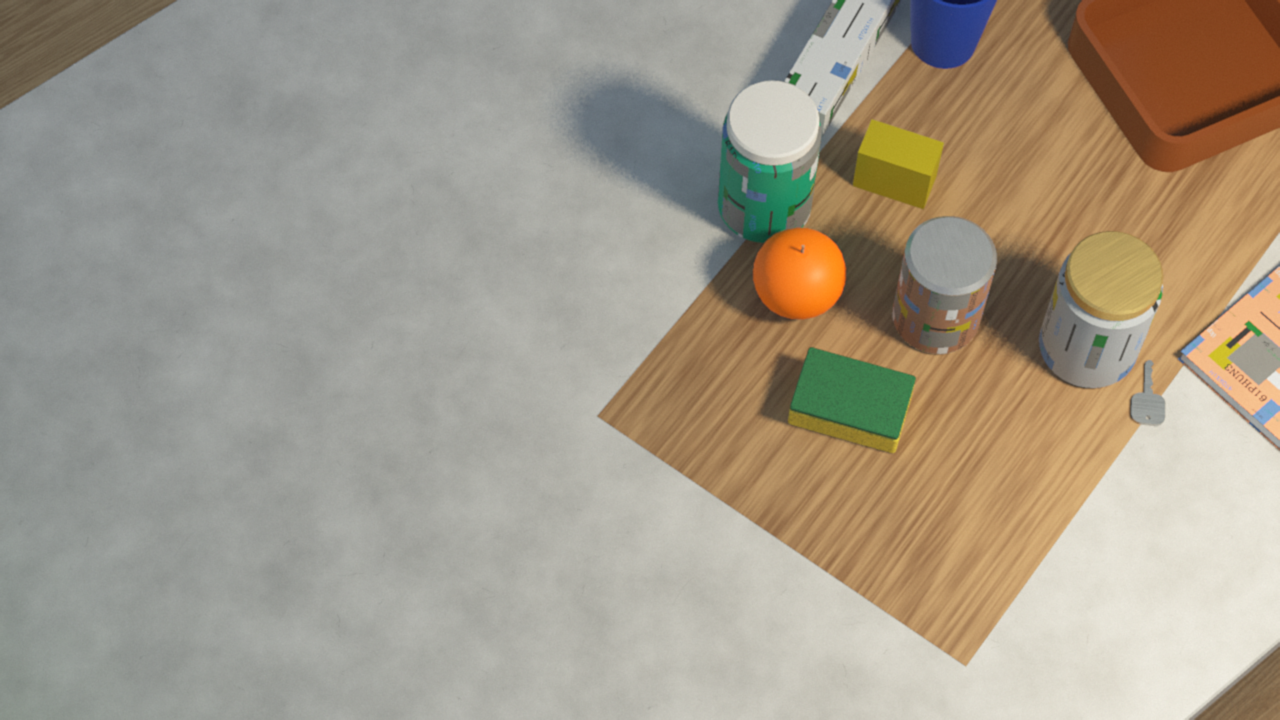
1. What's the distance to the key at 1148,402 from the camera position? A rough figure will do.
2.0 m.
2. What is the distance between the camera and the point at 923,50? A rough figure will do.
2.1 m.
3. camera to the jar at 768,160 distance pls
A rough figure will do.
1.9 m.
4. How far back from the lens is the point at 821,105? A rough figure will do.
2.1 m.
